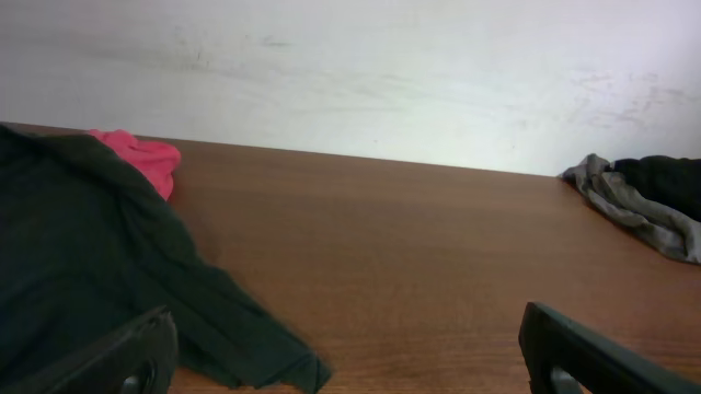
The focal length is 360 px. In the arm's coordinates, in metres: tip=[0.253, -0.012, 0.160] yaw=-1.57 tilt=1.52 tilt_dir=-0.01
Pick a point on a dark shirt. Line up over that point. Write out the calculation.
Dark shirt: at (76, 252)
Going straight down, the gripper lands: below the image
Gap right in the image ≈ -0.214 m
Gap up in the image ≈ 0.170 m
Image right, in the arm's axes = (cos(yaw), sin(yaw)) = (cos(-1.57), sin(-1.57)) = (0.001, -1.000)
Image up, in the arm's axes = (-sin(yaw), cos(yaw)) = (1.000, 0.001)
Move = gap right × image right + gap up × image up = -0.214 × (0.001, -1.000) + 0.170 × (1.000, 0.001) = (0.170, 0.214) m
Goal = tip + move = (0.253, -0.012) + (0.170, 0.214) = (0.423, 0.202) m
Length of the move = √(0.170² + 0.214²) = 0.273 m
Lined up before the move (within 0.02 m)? 0.273 ≥ 0.02, so no
